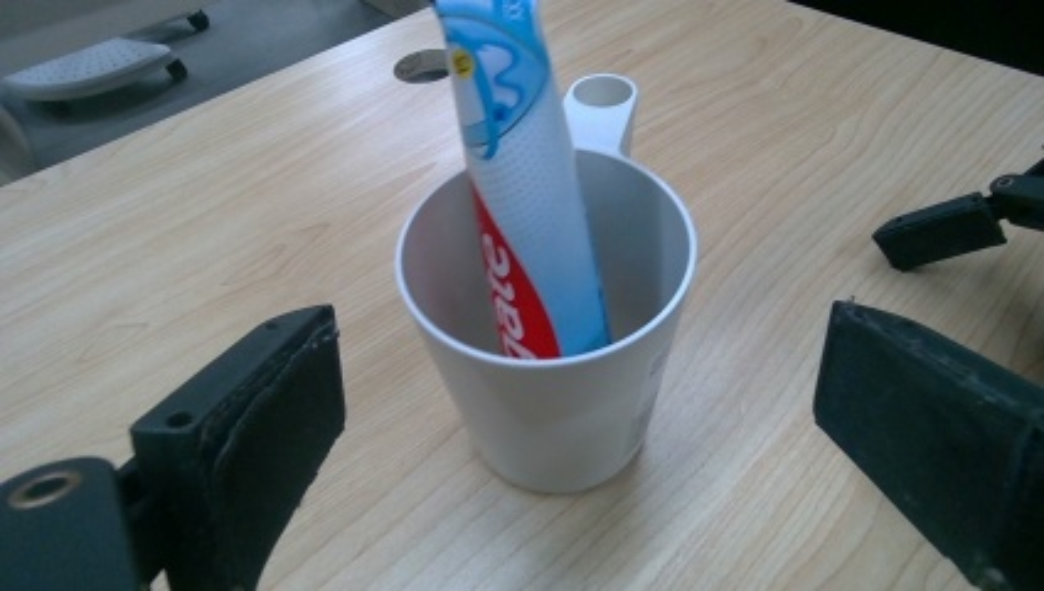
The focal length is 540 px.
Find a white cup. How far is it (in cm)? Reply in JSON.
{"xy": [555, 412], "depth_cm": 13.5}
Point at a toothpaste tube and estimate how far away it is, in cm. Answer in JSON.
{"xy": [538, 252], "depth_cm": 12.4}
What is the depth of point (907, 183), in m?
0.275
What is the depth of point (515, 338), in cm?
14.0
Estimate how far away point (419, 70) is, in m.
0.394
